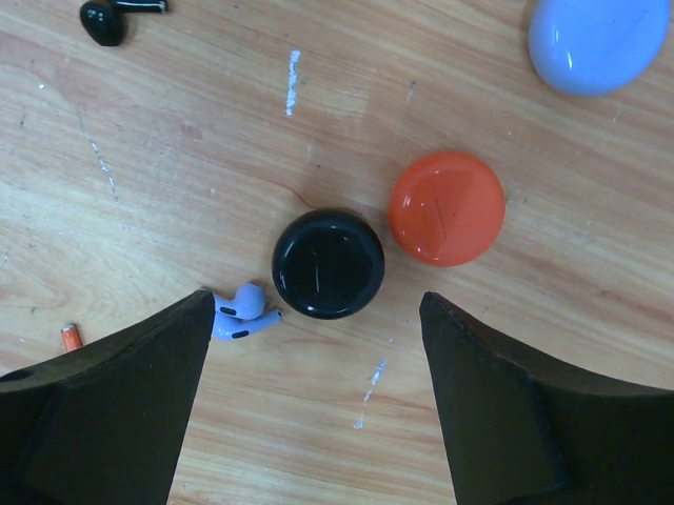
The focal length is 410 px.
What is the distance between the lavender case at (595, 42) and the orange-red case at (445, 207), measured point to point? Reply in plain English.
Taking depth into account, the lavender case at (595, 42) and the orange-red case at (445, 207) are 8.2 centimeters apart.
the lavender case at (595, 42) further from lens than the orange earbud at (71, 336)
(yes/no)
no
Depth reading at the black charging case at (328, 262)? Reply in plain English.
As far as I can tell, the black charging case at (328, 262) is 17.1 centimeters from the camera.
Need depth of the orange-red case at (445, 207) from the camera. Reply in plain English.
The orange-red case at (445, 207) lies at roughly 16.7 centimeters from the camera.
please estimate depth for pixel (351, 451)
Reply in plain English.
The range from the camera to pixel (351, 451) is 22.1 centimeters.
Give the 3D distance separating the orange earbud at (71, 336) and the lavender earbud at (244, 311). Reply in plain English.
The distance separating the orange earbud at (71, 336) and the lavender earbud at (244, 311) is roughly 8.7 centimeters.
